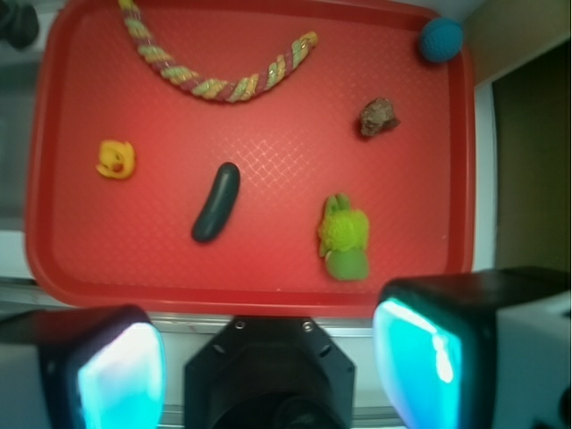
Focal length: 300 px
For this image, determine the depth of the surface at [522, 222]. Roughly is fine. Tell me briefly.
I'd say 11 inches.
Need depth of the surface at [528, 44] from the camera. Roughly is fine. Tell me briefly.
Estimated at 9 inches.
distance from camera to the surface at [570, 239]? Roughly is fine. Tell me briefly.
It's about 9 inches away.
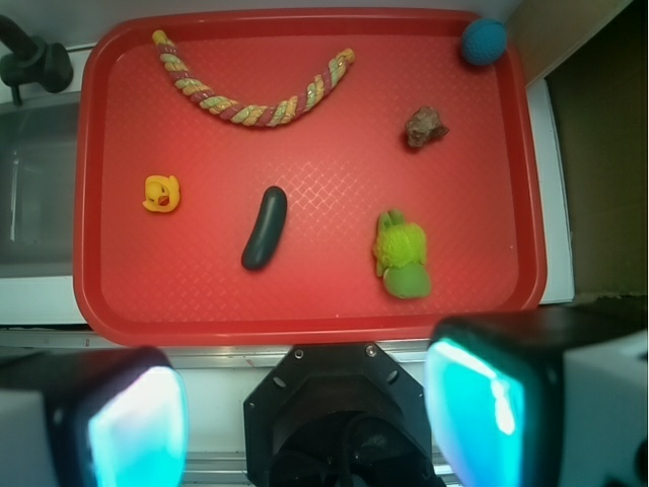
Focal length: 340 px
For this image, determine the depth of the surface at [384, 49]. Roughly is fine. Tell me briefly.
I'd say 13 inches.
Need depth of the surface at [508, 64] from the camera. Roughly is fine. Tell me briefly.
Estimated at 13 inches.
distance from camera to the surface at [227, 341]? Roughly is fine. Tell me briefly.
It's about 12 inches away.
